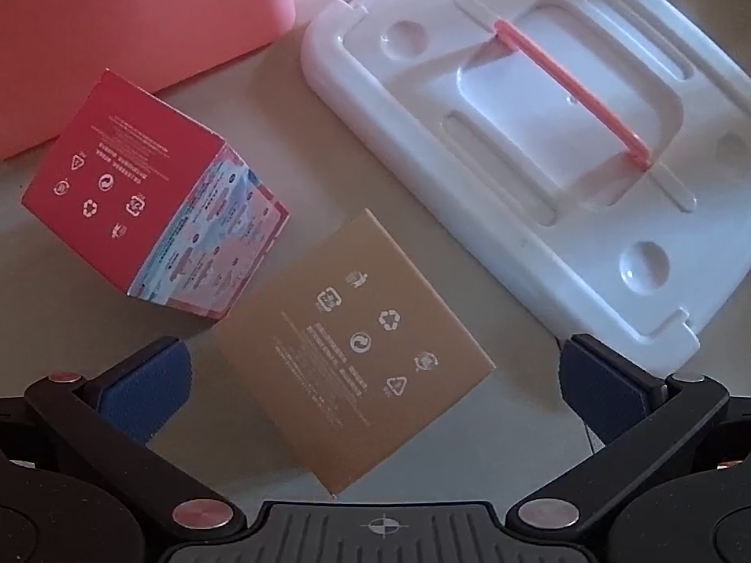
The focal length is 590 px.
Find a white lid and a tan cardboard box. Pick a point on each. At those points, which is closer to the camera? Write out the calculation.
White lid: at (626, 254), depth: about 27.8 cm
Tan cardboard box: at (350, 350), depth: about 18.8 cm
Compare the depths: 18.8 < 27.8
Closer to the camera: tan cardboard box
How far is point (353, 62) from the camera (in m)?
0.321
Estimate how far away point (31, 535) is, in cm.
4.7
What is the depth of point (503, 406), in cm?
27.9
